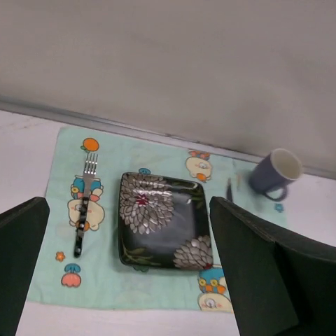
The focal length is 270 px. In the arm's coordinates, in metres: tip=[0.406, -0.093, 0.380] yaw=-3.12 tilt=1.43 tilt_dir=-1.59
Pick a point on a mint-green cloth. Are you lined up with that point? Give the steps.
Mint-green cloth: pixel (121, 284)
Where the gripper would land if it went straight down: (74, 289)
Error right in the picture ≈ 0.081 m
Error up in the picture ≈ 0.011 m
Picture right, in the arm's axes = (cos(yaw), sin(yaw)) = (cos(-3.12), sin(-3.12)) = (-1.000, -0.022)
Picture up, in the arm's axes = (-sin(yaw), cos(yaw)) = (0.022, -1.000)
Move = error right × picture right + error up × picture up = 0.081 × (-1.000, -0.022) + 0.011 × (0.022, -1.000) = (-0.081, -0.013) m
Target = tip + move = (0.406, -0.093) + (-0.081, -0.013) = (0.325, -0.106) m
Distance to move = √((-0.081)² + (-0.013)²) = 0.082 m
Lined up (within 0.02 m)? 0.082 ≥ 0.02, so no
